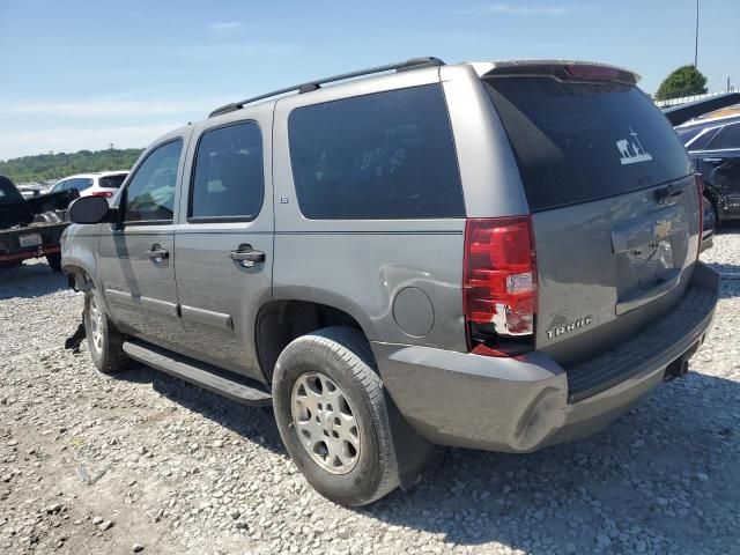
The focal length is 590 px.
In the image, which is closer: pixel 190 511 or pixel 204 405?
pixel 190 511

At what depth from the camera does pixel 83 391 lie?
4.81 meters

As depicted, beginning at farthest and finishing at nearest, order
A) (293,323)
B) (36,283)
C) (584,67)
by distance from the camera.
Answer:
1. (36,283)
2. (293,323)
3. (584,67)

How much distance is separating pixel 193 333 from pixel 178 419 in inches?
33.1

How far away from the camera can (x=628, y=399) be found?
2.54 meters

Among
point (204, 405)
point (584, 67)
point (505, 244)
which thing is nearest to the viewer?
point (505, 244)

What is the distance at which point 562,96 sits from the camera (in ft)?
8.34

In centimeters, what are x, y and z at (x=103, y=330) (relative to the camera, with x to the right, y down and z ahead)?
(-223, 44, 490)

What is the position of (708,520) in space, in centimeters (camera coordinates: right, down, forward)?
(147, 106, 255)

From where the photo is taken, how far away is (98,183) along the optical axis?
44.9ft

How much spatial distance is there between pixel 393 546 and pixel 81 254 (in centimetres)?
360

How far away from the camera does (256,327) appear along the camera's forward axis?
3139 mm

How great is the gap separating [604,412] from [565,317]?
483mm

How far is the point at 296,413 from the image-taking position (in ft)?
9.80

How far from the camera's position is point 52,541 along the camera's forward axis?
113 inches

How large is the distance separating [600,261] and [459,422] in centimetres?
87

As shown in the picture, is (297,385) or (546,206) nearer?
(546,206)

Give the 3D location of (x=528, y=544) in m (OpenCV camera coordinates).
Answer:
(0.68, 1.14, 2.52)

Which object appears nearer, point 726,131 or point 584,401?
point 584,401

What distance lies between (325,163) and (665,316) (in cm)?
184

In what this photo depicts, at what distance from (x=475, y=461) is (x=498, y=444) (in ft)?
2.98

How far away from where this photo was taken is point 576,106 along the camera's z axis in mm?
2578

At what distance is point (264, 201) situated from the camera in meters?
3.04
